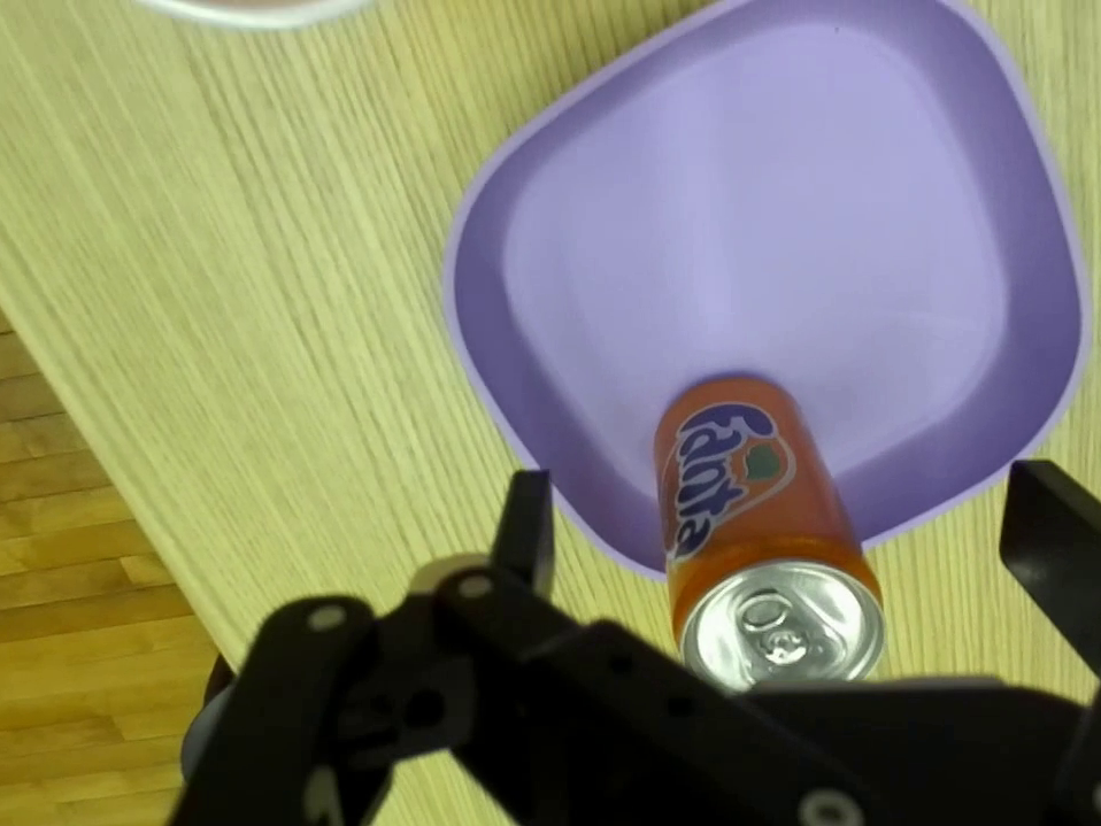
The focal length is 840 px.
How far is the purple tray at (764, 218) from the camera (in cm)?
26.0
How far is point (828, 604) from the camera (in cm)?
21.3
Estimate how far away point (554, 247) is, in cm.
28.0
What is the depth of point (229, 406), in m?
0.31
